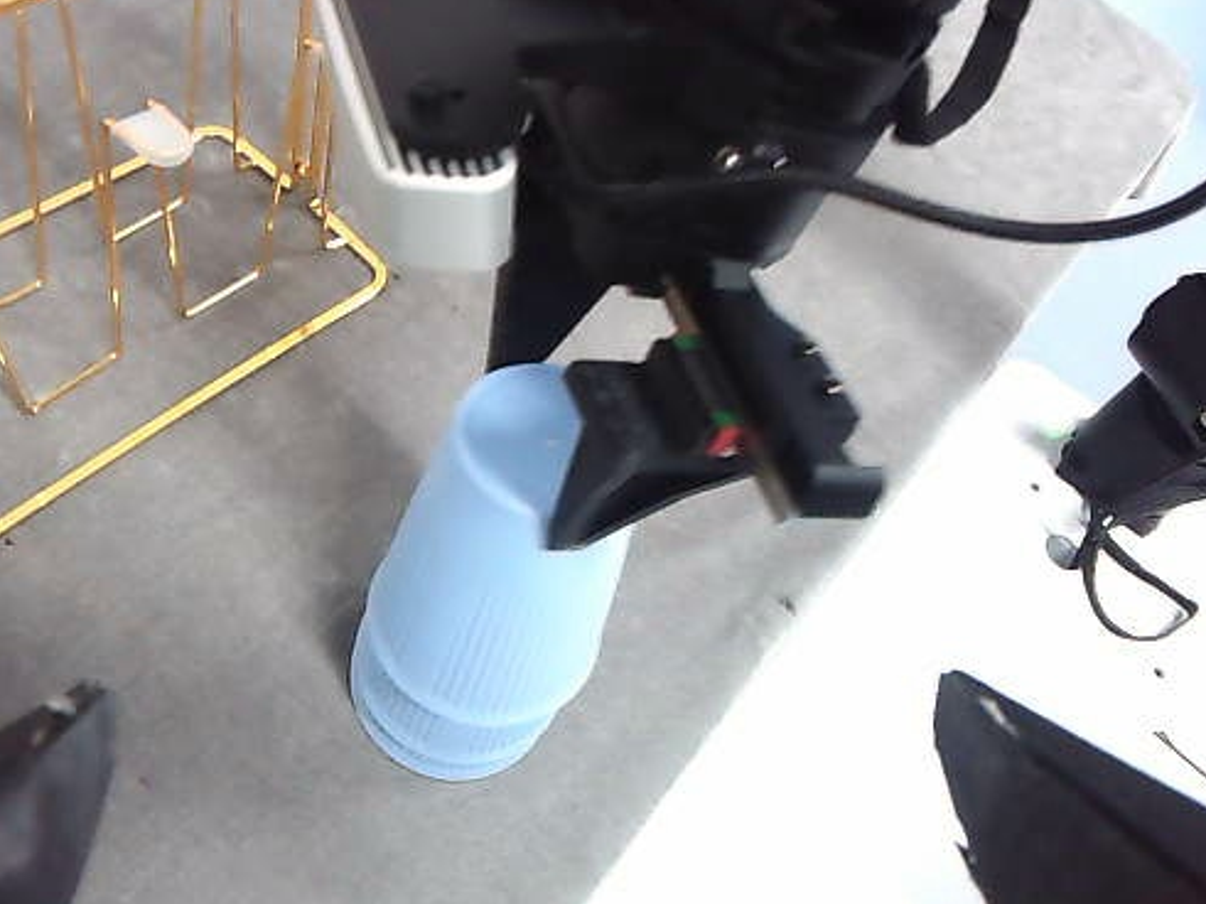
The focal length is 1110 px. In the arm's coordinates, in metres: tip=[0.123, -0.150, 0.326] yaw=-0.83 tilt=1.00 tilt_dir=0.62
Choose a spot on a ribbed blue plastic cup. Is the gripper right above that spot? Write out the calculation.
Ribbed blue plastic cup: pixel (477, 642)
Going straight down, the gripper lands: below the picture
Gap right in the picture ≈ 0.021 m
Gap up in the picture ≈ 0.103 m
Picture right, in the arm's axes = (cos(yaw), sin(yaw)) = (cos(-0.83), sin(-0.83)) = (0.675, -0.738)
Picture up, in the arm's axes = (-sin(yaw), cos(yaw)) = (0.738, 0.675)
Move = gap right · picture right + gap up · picture up = 0.021 · (0.675, -0.738) + 0.103 · (0.738, 0.675) = (0.090, 0.054) m
Target = tip + move = (0.123, -0.150) + (0.090, 0.054) = (0.213, -0.096) m
Distance to move = √(0.090² + 0.054²) = 0.105 m
Lined up (within 0.02 m)? 0.105 ≥ 0.02, so no
